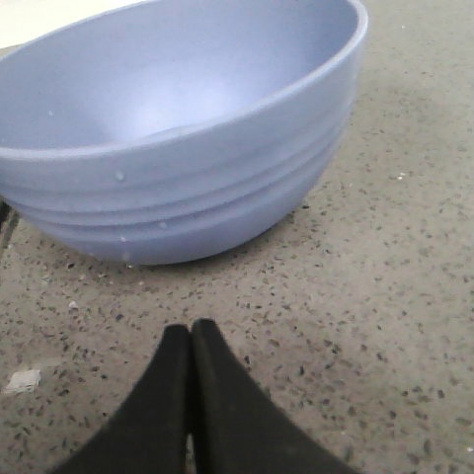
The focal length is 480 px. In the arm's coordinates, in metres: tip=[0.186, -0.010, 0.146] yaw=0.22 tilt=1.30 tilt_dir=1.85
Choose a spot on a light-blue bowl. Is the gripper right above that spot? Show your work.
Light-blue bowl: at (185, 78)
Spot straight below the gripper: (219, 428)
Gap right in the picture ≈ 0.000 m
Gap up in the picture ≈ 0.180 m
Picture right, in the arm's axes = (cos(yaw), sin(yaw)) = (cos(0.22), sin(0.22)) = (0.976, 0.218)
Picture up, in the arm's axes = (-sin(yaw), cos(yaw)) = (-0.218, 0.976)
Move = gap right · picture right + gap up · picture up = 0.000 · (0.976, 0.218) + 0.180 · (-0.218, 0.976) = (-0.039, 0.176) m
Target = tip + move = (0.186, -0.010) + (-0.039, 0.176) = (0.147, 0.166) m
Length of the move = √((-0.039)² + 0.176²) = 0.180 m
Lined up (within 0.02 m)? 0.180 ≥ 0.02, so no
